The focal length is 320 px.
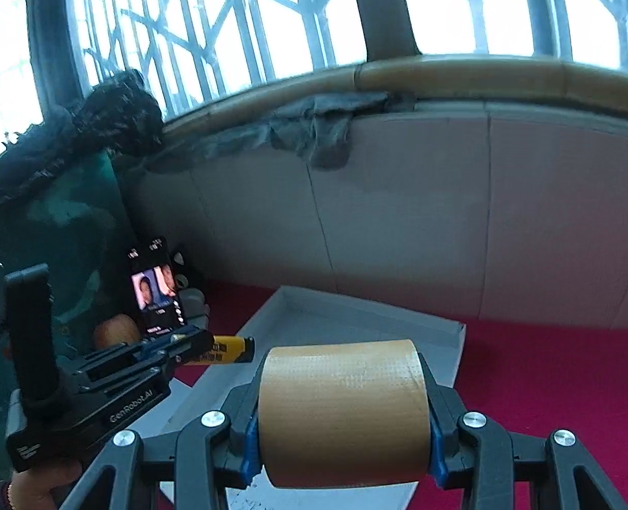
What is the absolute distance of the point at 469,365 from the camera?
30.5 cm

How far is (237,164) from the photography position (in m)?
0.387

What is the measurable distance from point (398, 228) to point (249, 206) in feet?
0.655

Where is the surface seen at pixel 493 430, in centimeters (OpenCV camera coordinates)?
(4.5, 4.4, 6.1)

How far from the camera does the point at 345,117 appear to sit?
29.5 centimetres

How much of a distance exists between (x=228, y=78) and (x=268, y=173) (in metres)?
0.336

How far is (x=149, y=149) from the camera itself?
43.0 centimetres

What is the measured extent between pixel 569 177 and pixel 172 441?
34.5 cm

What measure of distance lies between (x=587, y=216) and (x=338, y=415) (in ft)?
1.054

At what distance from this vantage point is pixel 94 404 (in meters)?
0.126

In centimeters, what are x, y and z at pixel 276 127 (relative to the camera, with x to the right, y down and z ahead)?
(-4.4, -14.4, 33.5)

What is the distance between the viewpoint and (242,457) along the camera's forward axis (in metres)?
0.066

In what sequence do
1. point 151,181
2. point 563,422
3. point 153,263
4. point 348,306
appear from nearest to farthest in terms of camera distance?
1. point 563,422
2. point 348,306
3. point 153,263
4. point 151,181

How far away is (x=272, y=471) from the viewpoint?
0.244 feet

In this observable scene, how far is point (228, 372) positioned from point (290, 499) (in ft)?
0.571

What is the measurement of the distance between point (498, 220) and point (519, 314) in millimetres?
134

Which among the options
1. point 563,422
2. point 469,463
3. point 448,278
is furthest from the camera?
point 448,278

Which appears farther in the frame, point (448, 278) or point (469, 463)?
point (448, 278)

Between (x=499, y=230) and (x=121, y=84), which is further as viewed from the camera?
(x=121, y=84)

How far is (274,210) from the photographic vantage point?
0.403 metres

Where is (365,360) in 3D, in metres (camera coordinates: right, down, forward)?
(0.015, 0.031, 0.089)

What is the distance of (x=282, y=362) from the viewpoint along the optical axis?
0.301 feet
